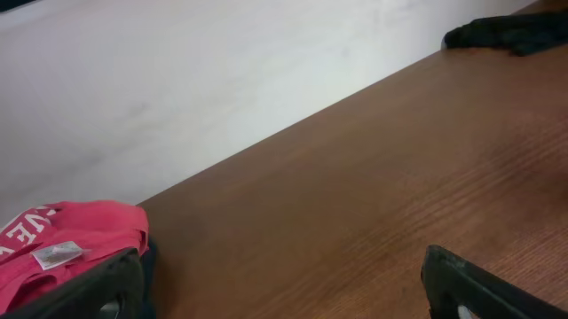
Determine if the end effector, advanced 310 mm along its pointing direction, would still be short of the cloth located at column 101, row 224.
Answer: No
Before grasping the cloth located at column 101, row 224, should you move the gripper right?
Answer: No
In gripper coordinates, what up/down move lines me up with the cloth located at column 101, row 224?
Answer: 146 mm down
